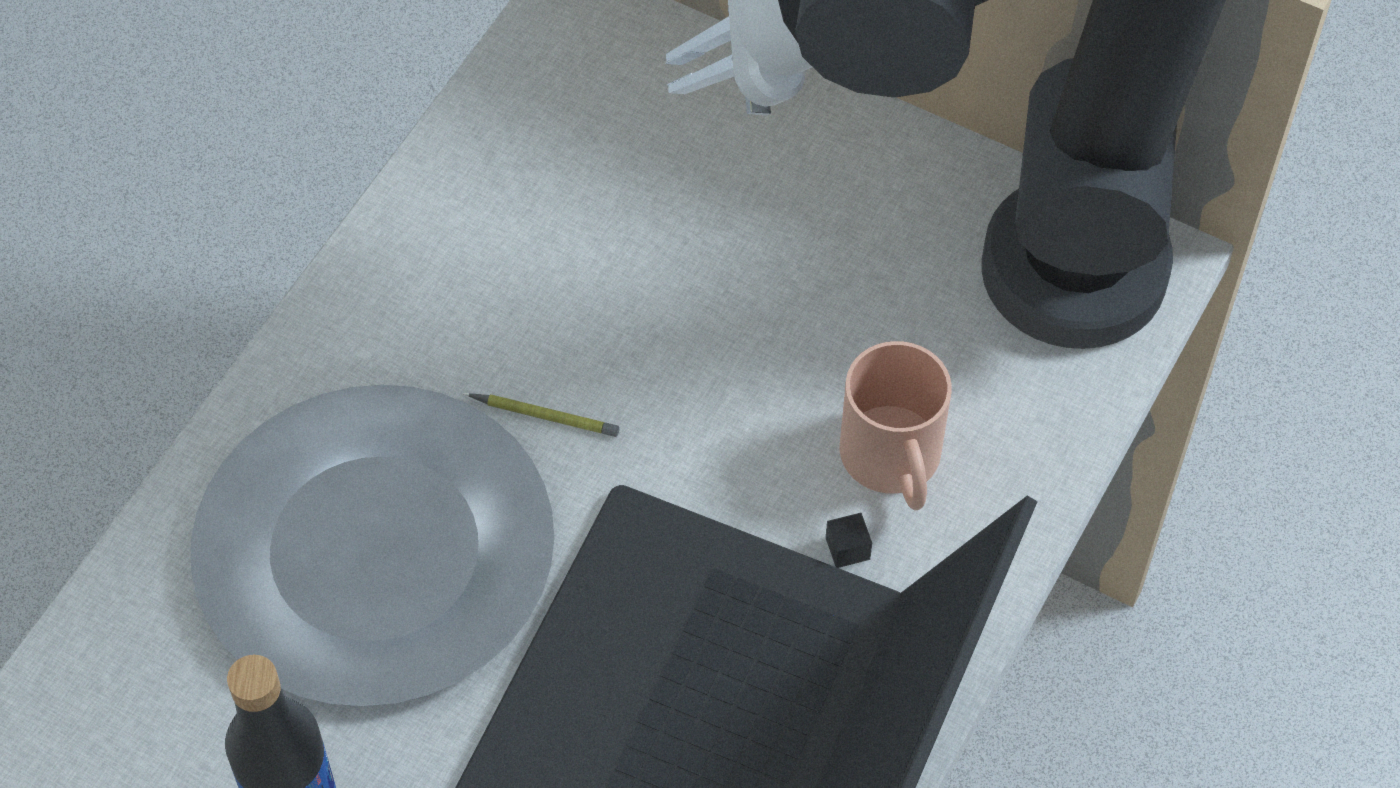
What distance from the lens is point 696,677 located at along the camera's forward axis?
1.849 metres

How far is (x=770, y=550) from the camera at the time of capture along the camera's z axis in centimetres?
190.2

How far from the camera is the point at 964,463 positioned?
1.954 metres

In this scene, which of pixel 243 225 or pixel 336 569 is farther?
pixel 243 225

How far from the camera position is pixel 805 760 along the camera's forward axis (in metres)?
1.819

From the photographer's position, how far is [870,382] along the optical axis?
1.937 metres

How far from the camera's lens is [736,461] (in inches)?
76.92

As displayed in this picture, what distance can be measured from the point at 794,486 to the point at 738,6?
369 millimetres

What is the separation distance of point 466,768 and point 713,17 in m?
0.684

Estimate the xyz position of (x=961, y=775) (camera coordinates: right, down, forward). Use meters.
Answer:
(0.243, 0.355, 2.484)

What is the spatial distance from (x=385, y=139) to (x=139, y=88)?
0.279 m

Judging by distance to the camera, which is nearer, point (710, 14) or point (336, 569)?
point (336, 569)

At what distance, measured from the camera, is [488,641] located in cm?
186.2

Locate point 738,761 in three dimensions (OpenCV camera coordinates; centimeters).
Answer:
(2.6, 25.0, 181.8)

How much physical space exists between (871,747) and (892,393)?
330 millimetres

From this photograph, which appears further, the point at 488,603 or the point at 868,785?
the point at 488,603

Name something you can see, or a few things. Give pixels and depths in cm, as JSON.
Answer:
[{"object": "bottle", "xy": [272, 732], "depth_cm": 164.4}, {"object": "mug", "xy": [895, 401], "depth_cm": 196.8}]

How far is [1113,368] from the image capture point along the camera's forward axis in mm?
1997
